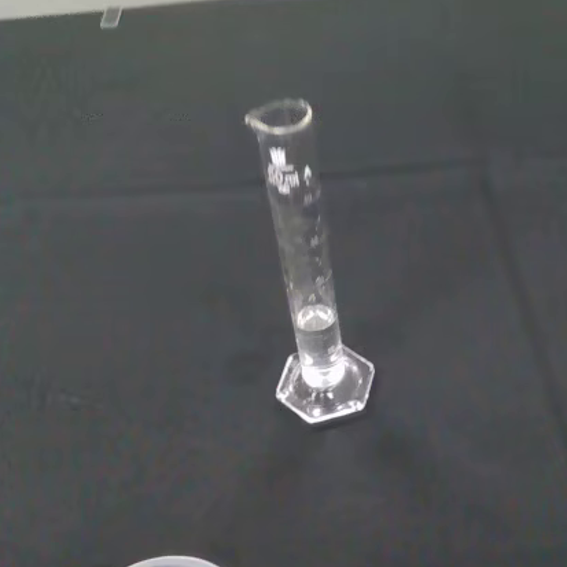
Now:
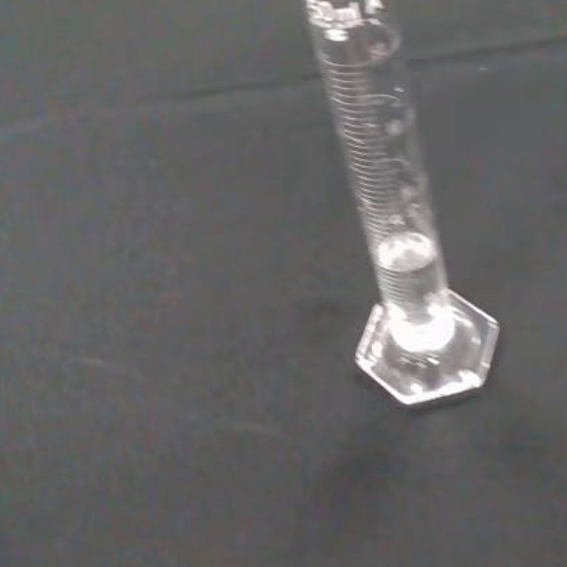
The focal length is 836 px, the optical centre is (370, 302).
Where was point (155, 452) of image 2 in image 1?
[126, 461]
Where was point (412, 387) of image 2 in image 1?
[315, 412]
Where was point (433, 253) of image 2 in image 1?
[333, 319]
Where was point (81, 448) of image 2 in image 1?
[68, 459]
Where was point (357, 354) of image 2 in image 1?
[277, 390]
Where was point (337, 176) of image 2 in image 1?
[254, 259]
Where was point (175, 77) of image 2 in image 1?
[117, 174]
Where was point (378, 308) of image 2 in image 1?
[292, 357]
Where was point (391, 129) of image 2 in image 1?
[312, 242]
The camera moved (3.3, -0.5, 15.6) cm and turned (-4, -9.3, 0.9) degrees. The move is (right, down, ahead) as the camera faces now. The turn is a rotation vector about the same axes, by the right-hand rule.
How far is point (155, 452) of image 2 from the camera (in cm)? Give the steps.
Match in image 1: (126, 461)
Lens distortion: small
With the camera's turn undone = (126, 461) rotated by (4, 9.3, -0.9) degrees = (272, 400)
Shift in x = 272 - 155 = 117 px
Pixels from centre = 272 - 370 = -98 px
Depth = (focal length · move right - pixels from centre · move ahead) / shift = (836 · 3.3 - (-98) · 15.6) / 117 = (2758.8 - (-1528.8)) / 117 = 4287.6 / 117 = 36.6 cm
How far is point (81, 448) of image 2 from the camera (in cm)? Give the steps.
Match in image 1: (68, 459)
Lens distortion: small
With the camera's turn undone = (68, 459) rotated by (4, 9.3, -0.9) degrees = (218, 397)
Shift in x = 218 - 81 = 137 px
Pixels from centre = 218 - 370 = -152 px
Depth = (focal length · move right - pixels from centre · move ahead) / shift = (836 · 3.3 - (-152) · 15.6) / 137 = (2758.8 - (-2371.2)) / 137 = 5130 / 137 = 37.4 cm
